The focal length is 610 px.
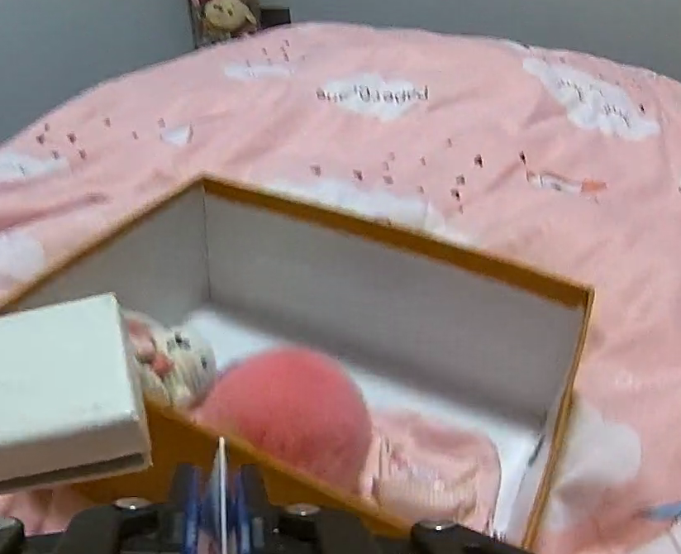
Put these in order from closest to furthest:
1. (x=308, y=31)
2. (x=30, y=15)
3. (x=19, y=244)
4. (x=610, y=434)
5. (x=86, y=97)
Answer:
(x=610, y=434), (x=19, y=244), (x=86, y=97), (x=308, y=31), (x=30, y=15)

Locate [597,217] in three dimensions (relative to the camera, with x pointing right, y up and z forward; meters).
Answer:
(0.234, 0.056, 0.526)

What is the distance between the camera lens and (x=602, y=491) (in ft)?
1.041

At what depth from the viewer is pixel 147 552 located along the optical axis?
0.277 ft

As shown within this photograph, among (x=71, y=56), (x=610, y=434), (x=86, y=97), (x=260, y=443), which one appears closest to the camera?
(x=260, y=443)

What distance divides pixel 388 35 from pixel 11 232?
0.902 m

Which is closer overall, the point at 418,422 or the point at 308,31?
the point at 418,422

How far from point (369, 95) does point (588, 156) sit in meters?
0.323

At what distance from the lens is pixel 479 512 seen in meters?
0.316

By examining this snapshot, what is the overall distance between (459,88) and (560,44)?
4.367 feet

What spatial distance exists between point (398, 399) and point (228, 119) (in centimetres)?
53.2

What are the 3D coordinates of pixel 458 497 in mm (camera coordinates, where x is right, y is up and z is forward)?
(66, -115, 313)

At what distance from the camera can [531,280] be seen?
378 mm

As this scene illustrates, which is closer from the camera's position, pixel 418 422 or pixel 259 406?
pixel 259 406

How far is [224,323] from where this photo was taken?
19.30 inches

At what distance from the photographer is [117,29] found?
1.918m

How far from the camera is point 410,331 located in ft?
1.434

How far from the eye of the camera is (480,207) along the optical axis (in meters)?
0.603

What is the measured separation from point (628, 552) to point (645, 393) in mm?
109

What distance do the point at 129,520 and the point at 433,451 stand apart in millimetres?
284

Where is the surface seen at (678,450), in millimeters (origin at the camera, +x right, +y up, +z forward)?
(210, -96, 324)

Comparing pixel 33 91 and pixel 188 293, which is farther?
pixel 33 91

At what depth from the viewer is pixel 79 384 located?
0.171 metres
